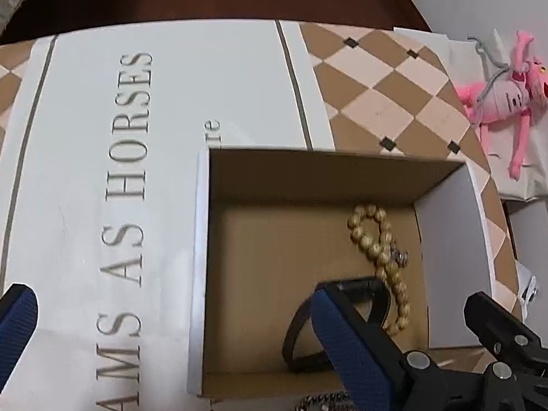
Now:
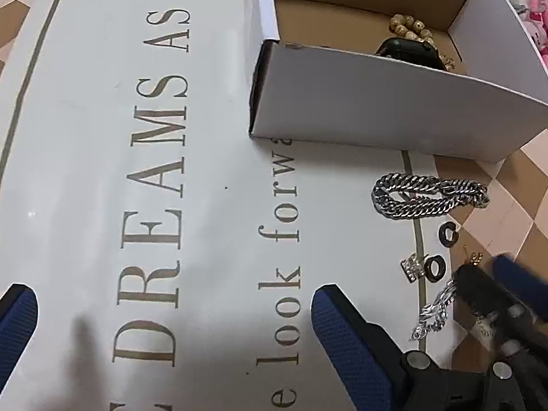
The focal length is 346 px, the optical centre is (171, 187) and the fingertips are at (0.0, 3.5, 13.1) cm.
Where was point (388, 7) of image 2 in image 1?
[350, 200]
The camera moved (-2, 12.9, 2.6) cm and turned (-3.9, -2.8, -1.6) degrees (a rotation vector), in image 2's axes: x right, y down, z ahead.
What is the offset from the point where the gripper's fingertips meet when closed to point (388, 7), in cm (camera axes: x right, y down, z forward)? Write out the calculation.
Match in image 1: (350, 200)
Lens distortion: too large to triangulate
Depth ≈ 18.9 cm
Right of the camera ≈ 15.8 cm
Down from the camera ≈ -13.1 cm
Offset = (right, down, depth) - fingertips = (15.8, -13.1, 18.9) - (0.0, 3.5, 13.1) = (15.8, -16.6, 5.8) cm
Would the fingertips close on that exact spot? no
